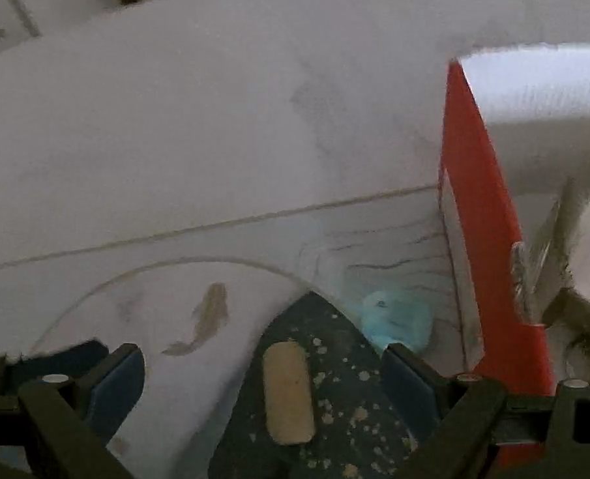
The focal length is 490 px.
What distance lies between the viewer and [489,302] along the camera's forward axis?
180 millimetres

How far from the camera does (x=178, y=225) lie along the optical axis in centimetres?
30.7

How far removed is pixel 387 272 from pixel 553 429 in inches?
7.79

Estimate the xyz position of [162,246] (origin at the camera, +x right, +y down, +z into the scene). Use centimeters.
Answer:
(-8.3, 0.4, 30.1)

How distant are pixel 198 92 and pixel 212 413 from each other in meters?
0.244

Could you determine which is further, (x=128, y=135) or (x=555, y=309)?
(x=128, y=135)

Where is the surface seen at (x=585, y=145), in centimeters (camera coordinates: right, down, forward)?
(16.3, -5.2, 23.4)

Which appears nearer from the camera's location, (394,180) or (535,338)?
(535,338)

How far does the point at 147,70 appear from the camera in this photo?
396 millimetres

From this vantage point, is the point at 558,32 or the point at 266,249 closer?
the point at 266,249

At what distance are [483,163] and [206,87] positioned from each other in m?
0.259

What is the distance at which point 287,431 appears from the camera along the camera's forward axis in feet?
0.717

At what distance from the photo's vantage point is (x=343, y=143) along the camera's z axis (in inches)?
12.48

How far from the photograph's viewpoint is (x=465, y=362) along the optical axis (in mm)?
231

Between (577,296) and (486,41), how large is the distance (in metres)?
0.237

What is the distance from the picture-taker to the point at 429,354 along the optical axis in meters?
0.239

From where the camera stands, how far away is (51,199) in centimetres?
33.9

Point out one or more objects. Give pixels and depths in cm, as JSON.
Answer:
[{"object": "white table", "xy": [72, 141], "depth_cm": 36.9}]
